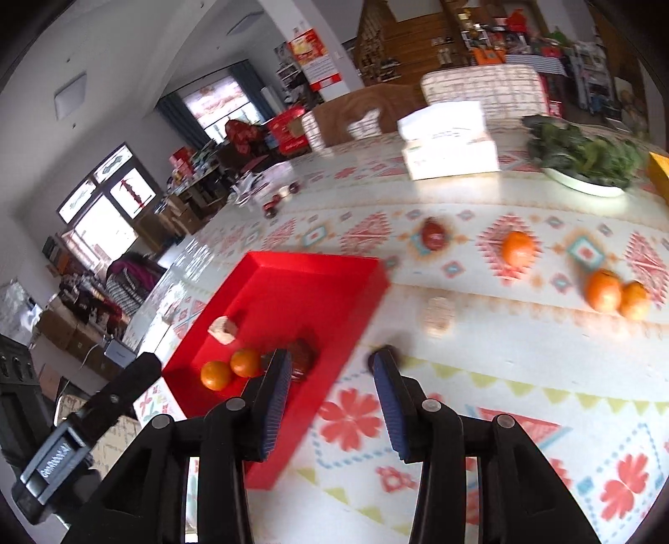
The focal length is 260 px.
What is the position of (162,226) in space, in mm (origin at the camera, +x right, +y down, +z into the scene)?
(-3218, -1206, 4070)

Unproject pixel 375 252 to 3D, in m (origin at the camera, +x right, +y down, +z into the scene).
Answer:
(0.054, -0.043, 0.303)

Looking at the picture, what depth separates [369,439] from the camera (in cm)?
17.0

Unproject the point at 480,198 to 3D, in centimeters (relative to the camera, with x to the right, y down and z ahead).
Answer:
(19.4, -11.6, 27.7)

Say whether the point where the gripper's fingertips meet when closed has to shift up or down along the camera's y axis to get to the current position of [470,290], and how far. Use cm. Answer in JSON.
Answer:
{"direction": "up", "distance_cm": 3.5}

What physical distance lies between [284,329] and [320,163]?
21.08 inches

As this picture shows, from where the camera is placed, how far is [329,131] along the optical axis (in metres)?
0.862

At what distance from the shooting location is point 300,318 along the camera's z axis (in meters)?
0.285

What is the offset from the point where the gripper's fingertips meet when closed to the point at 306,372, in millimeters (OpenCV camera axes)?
(-22, 35, 84)

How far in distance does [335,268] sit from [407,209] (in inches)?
5.41

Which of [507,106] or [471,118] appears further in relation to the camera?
[507,106]

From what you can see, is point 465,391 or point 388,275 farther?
point 388,275

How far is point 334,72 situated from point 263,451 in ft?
9.140

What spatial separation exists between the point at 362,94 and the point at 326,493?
101.1cm

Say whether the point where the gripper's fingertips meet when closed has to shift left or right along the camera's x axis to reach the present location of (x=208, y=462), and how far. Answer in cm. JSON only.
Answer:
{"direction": "left", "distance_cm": 3.2}

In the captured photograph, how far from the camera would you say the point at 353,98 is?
73.1 centimetres

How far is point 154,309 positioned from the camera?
1.880 feet

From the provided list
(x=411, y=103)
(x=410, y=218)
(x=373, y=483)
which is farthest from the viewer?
(x=411, y=103)

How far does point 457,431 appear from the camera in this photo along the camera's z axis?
6.0 cm

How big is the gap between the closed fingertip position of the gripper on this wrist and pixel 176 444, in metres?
0.087

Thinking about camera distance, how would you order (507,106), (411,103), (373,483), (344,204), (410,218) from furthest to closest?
(411,103) > (507,106) > (344,204) > (410,218) > (373,483)

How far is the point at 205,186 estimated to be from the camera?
3640 mm

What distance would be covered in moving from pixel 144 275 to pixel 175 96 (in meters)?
5.457

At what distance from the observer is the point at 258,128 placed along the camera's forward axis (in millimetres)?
3085

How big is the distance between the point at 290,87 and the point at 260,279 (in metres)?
3.022

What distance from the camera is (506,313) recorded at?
0.583ft

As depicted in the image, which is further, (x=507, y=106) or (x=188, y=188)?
(x=188, y=188)
